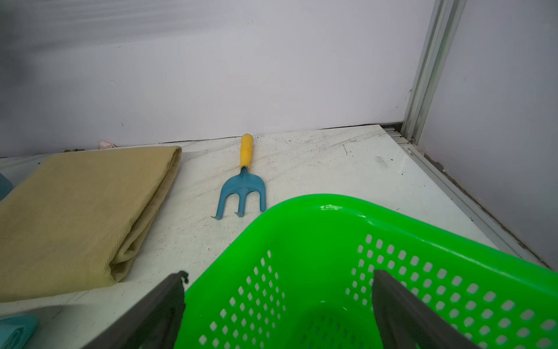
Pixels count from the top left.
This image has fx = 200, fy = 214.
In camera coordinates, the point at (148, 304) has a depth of 7.3 centimeters.
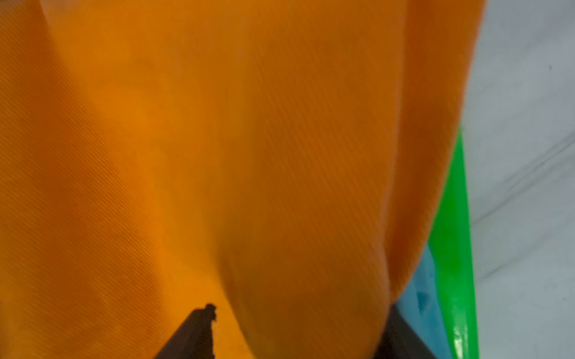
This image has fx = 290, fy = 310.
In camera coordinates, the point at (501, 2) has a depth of 16.4 centimeters.
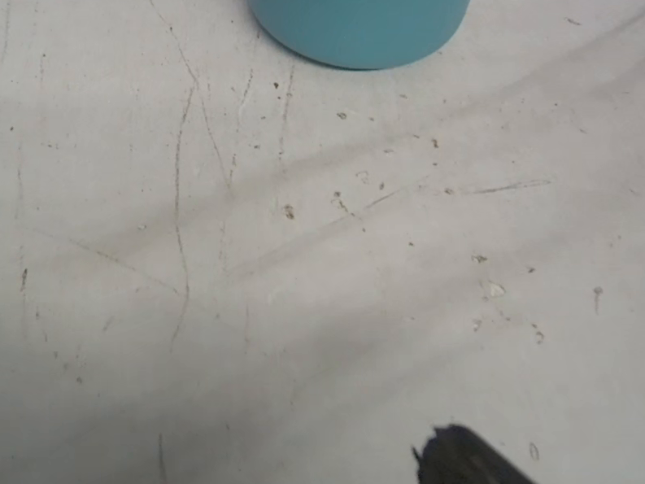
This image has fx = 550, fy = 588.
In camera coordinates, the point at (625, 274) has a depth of 21.9 centimeters.
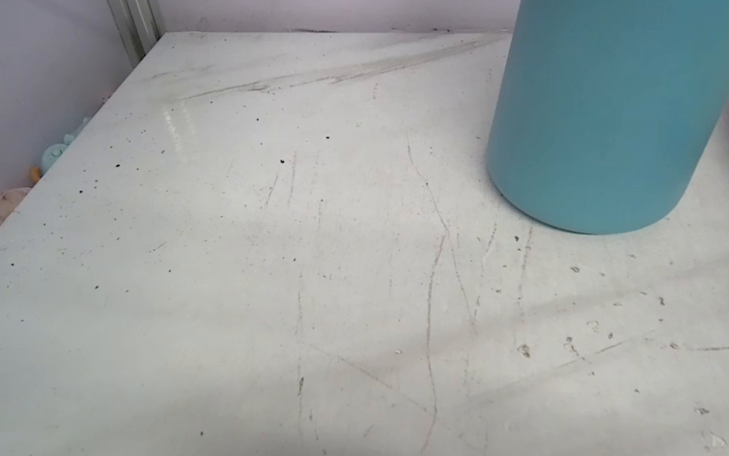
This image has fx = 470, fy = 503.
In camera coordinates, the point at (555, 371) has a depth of 19.5 centimeters.
